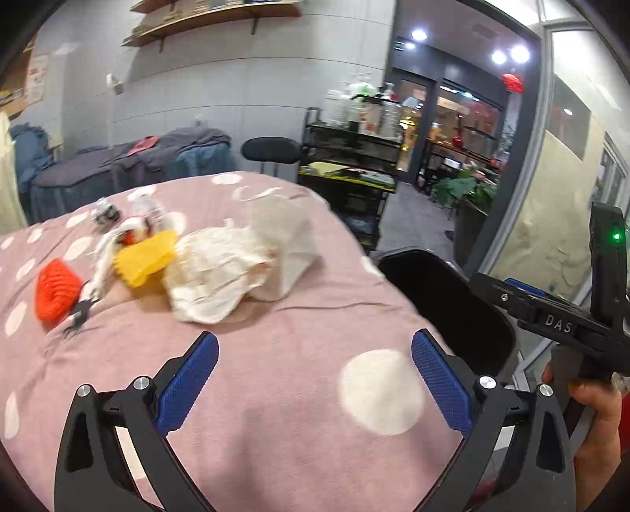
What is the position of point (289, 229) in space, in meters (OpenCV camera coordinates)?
(-0.027, -0.035, 0.244)

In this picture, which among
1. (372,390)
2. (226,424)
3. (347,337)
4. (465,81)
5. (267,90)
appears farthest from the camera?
(465,81)

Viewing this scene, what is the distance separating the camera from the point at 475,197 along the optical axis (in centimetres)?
186.8

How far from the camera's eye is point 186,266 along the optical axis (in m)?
0.236

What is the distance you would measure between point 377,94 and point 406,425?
3.232 feet

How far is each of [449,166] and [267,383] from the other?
158.39 inches

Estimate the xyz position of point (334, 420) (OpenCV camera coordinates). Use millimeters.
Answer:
(12, 102, 134)

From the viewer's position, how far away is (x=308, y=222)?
0.243 meters

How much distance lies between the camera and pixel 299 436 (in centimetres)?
12.4

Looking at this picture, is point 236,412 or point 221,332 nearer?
point 236,412

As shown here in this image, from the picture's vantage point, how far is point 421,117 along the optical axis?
345.0 centimetres

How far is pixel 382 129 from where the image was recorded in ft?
2.455

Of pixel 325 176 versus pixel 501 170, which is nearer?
pixel 325 176

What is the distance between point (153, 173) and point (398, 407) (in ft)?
3.144

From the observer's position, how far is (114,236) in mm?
223

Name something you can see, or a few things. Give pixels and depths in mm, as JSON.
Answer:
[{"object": "pink dotted bed cover", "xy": [275, 394], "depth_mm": 149}, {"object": "yellow wrapper", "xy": [145, 256], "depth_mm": 220}, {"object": "dark bin", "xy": [445, 307], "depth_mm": 468}]

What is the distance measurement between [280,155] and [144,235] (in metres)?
0.954

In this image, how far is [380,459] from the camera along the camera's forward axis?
4.52 inches
